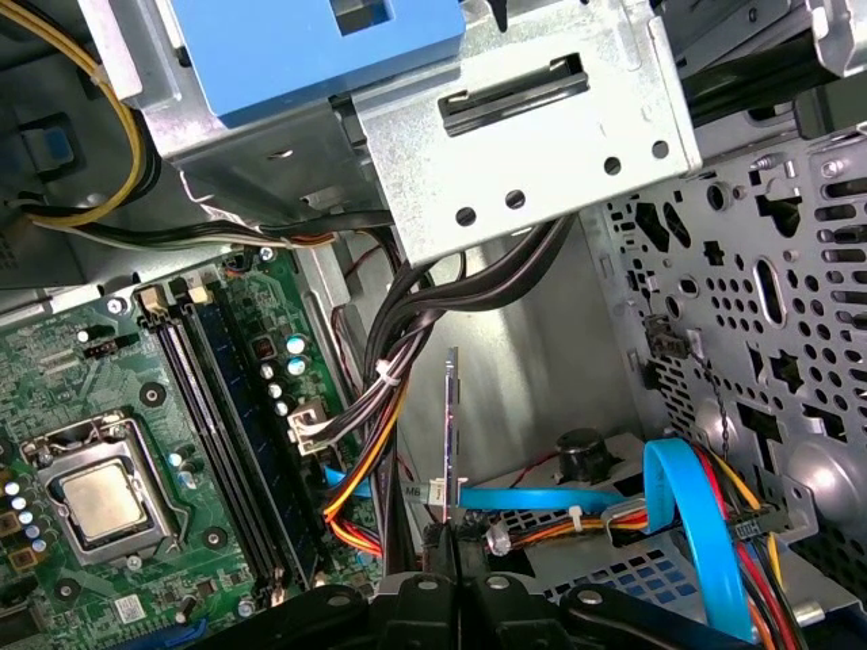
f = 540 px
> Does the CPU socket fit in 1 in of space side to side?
No
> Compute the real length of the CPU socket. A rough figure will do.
3 in
